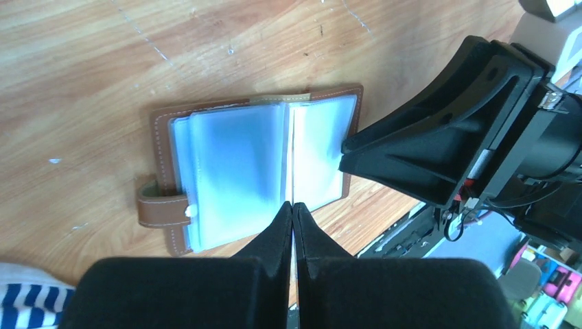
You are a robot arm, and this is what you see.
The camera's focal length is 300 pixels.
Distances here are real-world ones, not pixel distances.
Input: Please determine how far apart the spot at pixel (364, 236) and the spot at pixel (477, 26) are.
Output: About 24.4 cm
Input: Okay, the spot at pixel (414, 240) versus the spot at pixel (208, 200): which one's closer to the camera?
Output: The spot at pixel (208, 200)
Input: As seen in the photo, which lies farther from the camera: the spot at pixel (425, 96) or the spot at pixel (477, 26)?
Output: The spot at pixel (477, 26)
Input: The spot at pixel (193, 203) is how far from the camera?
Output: About 18.5 cm
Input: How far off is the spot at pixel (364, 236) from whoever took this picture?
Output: About 33.1 cm
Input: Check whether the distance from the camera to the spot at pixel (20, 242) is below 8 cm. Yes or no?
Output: No
